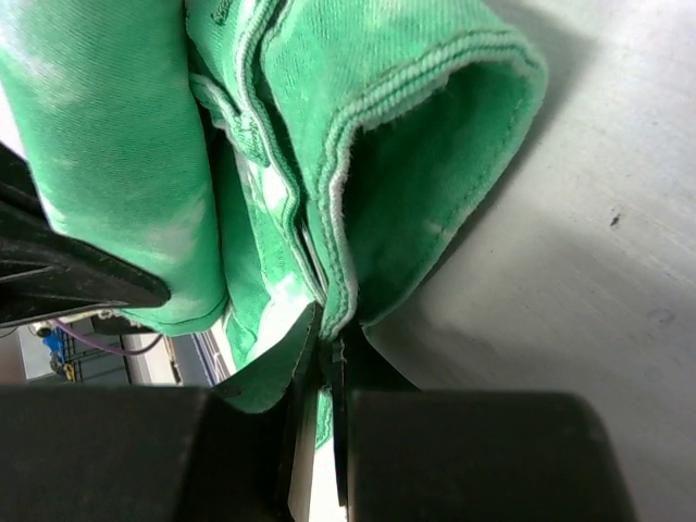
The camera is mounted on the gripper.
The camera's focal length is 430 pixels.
> Which is more close to camera, the surface at (115, 30) or the surface at (463, 36)?
the surface at (463, 36)
> Which is more close to camera, the surface at (398, 303) or the surface at (486, 36)?
the surface at (486, 36)
> Which is more close to camera, the surface at (575, 201) or the surface at (81, 272)?
the surface at (575, 201)
> What distance separates the surface at (588, 45) from the camera, in m?
0.063m
> Tell me how far it is between the surface at (81, 272) and the surface at (588, 45). (Unit: m)
0.161m
> how far apart the surface at (115, 30) and the surface at (463, 36)
(Unit: m)
0.079m
